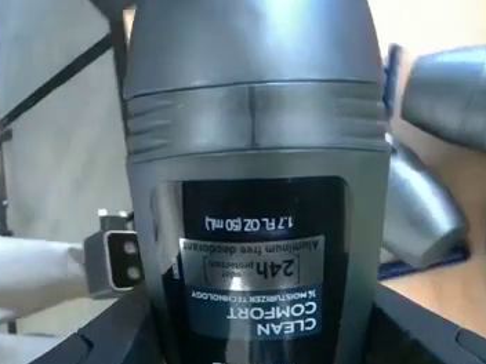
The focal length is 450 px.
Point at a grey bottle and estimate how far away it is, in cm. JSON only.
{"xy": [257, 148], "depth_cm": 6.9}
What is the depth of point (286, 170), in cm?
6.9
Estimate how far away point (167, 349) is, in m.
0.088
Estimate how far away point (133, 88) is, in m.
0.077
